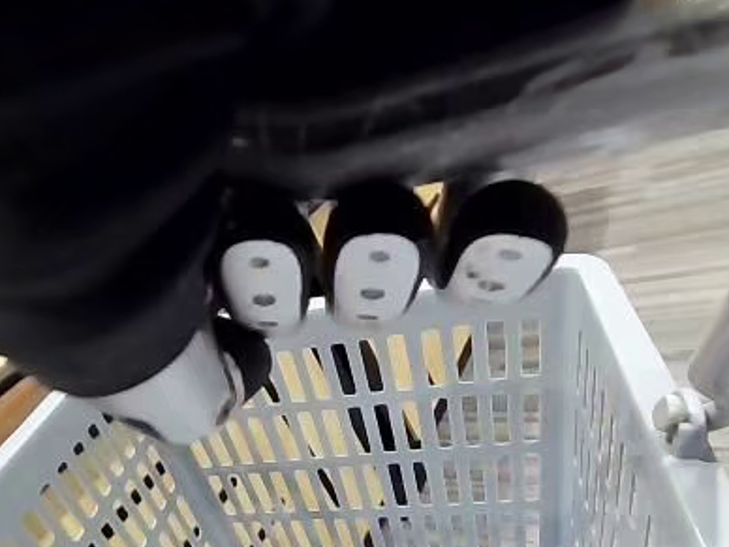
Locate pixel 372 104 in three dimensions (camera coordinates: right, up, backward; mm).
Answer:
(1, 19, -70)

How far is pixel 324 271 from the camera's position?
0.088 m

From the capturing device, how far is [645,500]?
164mm

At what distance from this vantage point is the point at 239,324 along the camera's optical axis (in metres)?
0.101

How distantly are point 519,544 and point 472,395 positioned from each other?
0.101 metres

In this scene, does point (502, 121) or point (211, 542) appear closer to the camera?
point (502, 121)

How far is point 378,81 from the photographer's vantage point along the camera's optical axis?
69mm

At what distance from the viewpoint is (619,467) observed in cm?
19.7

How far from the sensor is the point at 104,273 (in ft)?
0.194

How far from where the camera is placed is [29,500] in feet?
0.712

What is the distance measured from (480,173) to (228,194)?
34 millimetres

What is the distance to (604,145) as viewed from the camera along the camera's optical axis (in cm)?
6.9

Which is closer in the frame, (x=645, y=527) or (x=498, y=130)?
(x=498, y=130)

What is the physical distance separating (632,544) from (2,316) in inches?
7.50

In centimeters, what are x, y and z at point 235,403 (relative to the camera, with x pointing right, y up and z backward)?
(-2.3, -2.4, -10.0)

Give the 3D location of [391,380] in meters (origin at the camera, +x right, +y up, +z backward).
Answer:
(0.014, -0.057, -0.304)

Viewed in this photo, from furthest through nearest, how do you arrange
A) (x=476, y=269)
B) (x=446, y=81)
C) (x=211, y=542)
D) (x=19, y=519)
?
(x=211, y=542) → (x=19, y=519) → (x=476, y=269) → (x=446, y=81)

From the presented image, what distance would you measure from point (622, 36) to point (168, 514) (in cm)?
32.6

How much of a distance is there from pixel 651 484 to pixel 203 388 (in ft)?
0.411

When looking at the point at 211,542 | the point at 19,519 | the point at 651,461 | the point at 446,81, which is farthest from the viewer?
the point at 211,542

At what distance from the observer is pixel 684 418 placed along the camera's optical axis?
0.143m

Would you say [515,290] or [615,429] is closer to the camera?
[515,290]
